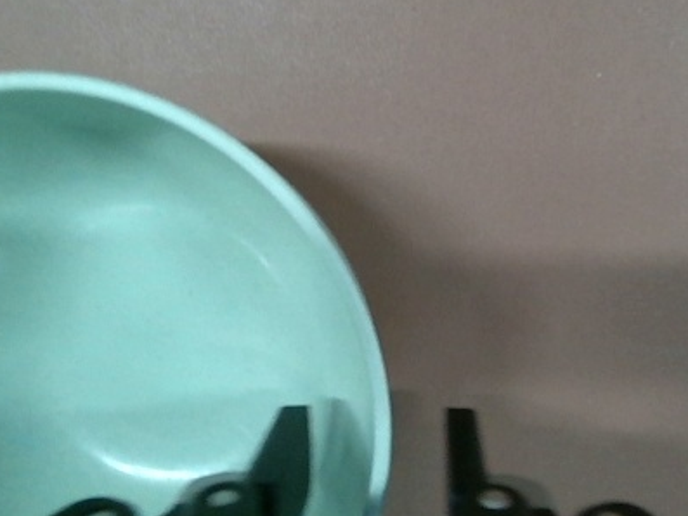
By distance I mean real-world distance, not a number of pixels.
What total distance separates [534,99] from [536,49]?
0.013m

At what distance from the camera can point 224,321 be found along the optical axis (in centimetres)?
18.4

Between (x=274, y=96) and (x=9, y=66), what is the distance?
0.075 m

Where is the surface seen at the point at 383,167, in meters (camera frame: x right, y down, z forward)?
(0.011, -0.024, 0.177)

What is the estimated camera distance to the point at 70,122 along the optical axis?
14.9cm

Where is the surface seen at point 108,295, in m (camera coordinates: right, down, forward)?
(-0.061, 0.009, 0.186)

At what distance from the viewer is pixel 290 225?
0.535ft

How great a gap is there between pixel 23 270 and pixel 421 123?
10.8cm

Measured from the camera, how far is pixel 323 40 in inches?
6.88

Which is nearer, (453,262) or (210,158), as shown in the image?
(210,158)

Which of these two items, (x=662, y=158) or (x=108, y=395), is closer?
(x=662, y=158)

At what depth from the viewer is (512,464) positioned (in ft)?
0.605

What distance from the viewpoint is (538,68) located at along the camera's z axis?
16.6cm

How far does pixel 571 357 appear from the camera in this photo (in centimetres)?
17.7

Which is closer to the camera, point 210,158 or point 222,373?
point 210,158

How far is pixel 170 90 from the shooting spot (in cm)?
18.5

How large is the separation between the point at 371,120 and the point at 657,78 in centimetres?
7.5

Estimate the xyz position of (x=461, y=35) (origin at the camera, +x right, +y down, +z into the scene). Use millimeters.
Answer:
(30, -58, 168)

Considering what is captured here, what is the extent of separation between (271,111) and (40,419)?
10.2cm

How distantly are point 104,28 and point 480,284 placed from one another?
0.403 feet

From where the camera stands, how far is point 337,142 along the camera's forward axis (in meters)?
0.179
